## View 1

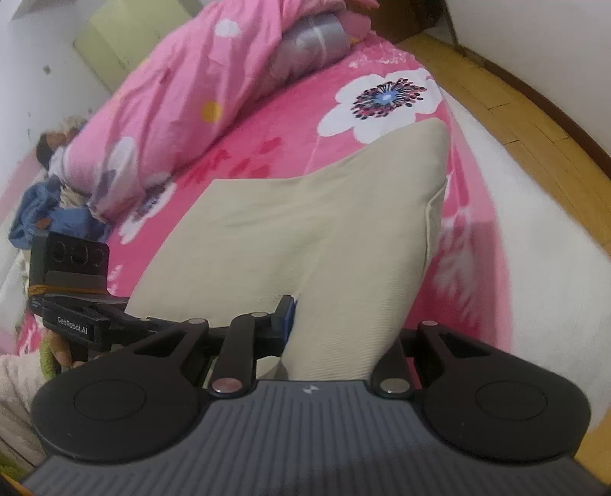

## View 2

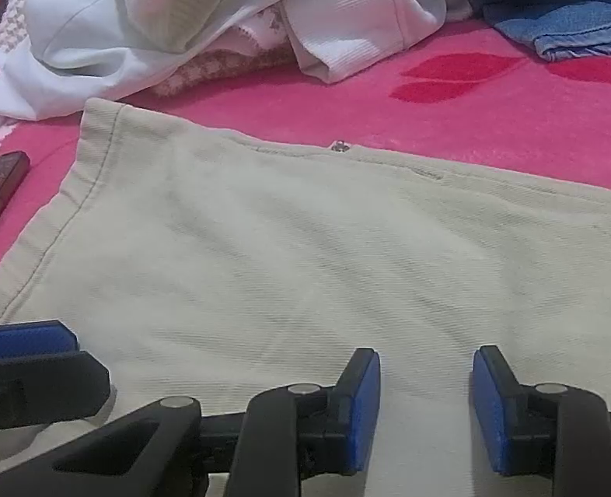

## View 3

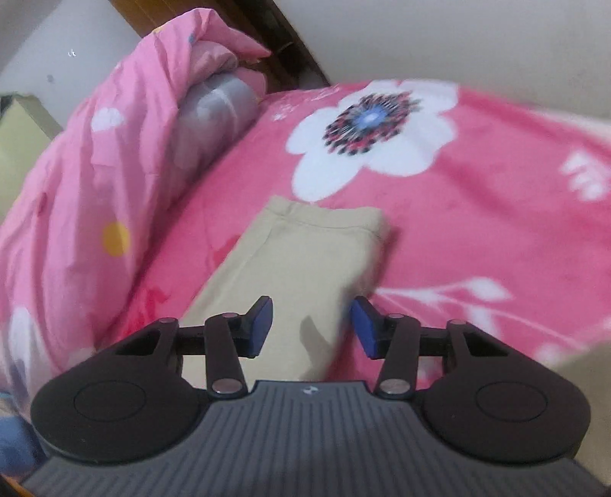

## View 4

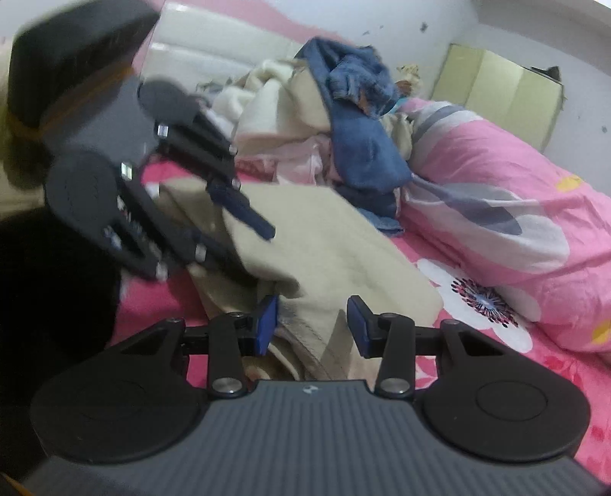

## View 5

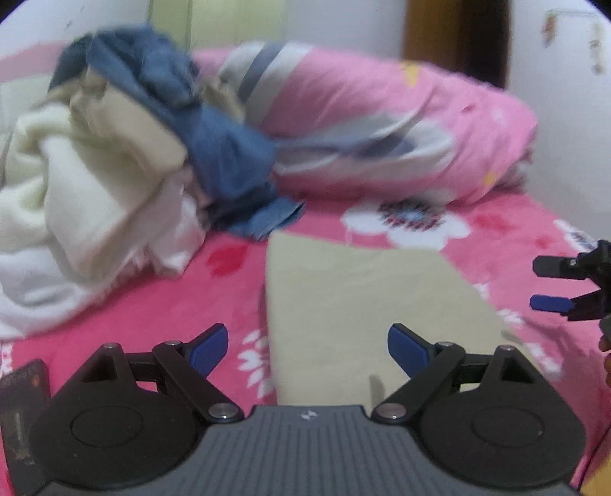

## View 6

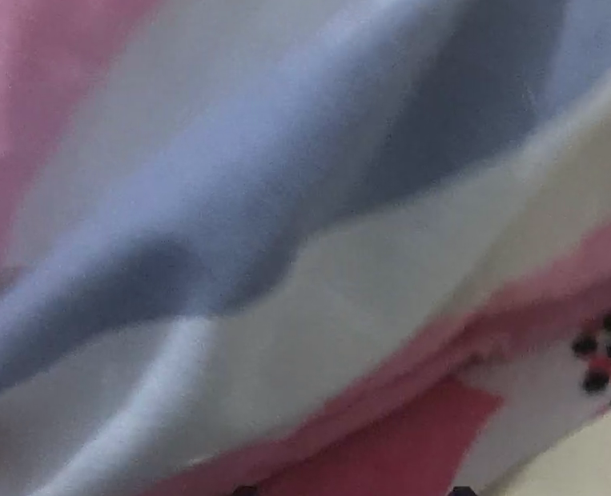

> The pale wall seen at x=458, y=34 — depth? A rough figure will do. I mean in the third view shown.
I'd say 30 inches.
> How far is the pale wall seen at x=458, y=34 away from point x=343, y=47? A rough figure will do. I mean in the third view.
28 inches
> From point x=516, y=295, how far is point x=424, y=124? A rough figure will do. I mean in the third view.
About 8 inches apart.
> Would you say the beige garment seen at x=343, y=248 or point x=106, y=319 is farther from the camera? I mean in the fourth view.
The farther one is the beige garment seen at x=343, y=248.
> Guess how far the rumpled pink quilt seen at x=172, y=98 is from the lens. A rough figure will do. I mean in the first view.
It's roughly 20 inches from the lens.
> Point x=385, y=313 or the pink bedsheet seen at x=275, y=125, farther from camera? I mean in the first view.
Farther: the pink bedsheet seen at x=275, y=125
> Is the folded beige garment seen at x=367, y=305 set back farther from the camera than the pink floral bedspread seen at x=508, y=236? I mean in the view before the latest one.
No.
